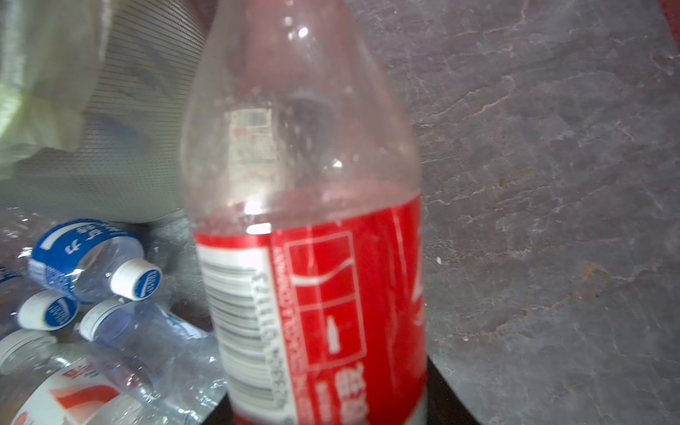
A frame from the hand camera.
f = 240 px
What's the depth of the spot at pixel <112, 92> in this frame? Tell me briefly. About 5.6 inches.
So how far is the spot at pixel <585, 109> from the spot at pixel <105, 168>? Tell me briefly. Around 17.1 inches, point to point.
Does the spot at pixel <403, 322> fall at a range of less than 1 inch from the camera? Reply YES or NO. NO.
Camera distance of the spot at pixel <441, 167>? Tell me briefly. 9.8 inches.
What's the distance from my viewpoint to the spot at pixel <105, 168>? Tell me briefly. Approximately 6.5 inches.
How far does the spot at pixel <112, 291> lie from the point of view of this shot? Tell me briefly. I'd say 8.2 inches.
In this picture, how far from the camera is the spot at pixel <585, 109>? Tell me briefly. Its depth is about 9.8 inches.
Tell me the distance from the viewpoint to the spot at pixel <611, 273>. Tell me briefly. Around 8.3 inches.
